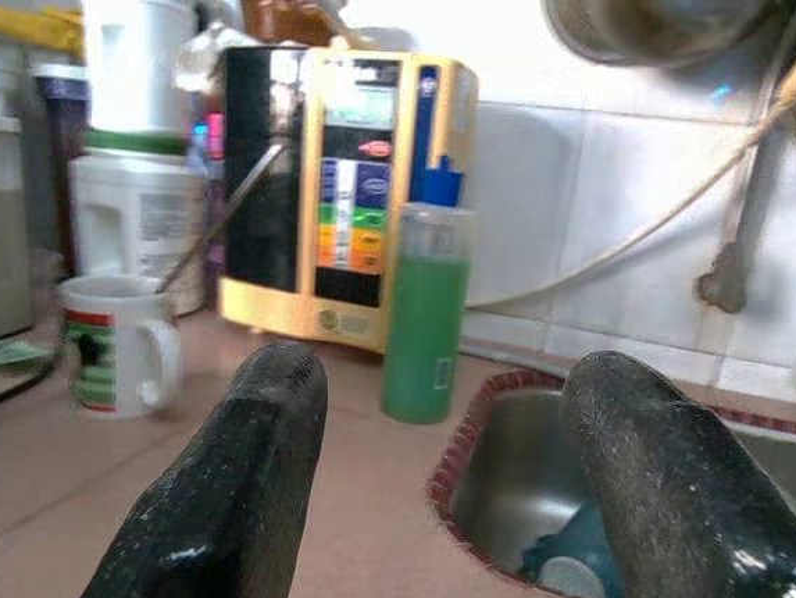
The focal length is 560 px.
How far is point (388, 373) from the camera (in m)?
0.458
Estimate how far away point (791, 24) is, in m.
0.492
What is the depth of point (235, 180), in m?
0.553
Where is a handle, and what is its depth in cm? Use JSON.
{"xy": [160, 390], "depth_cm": 40.4}
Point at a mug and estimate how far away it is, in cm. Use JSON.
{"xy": [120, 334], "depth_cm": 38.7}
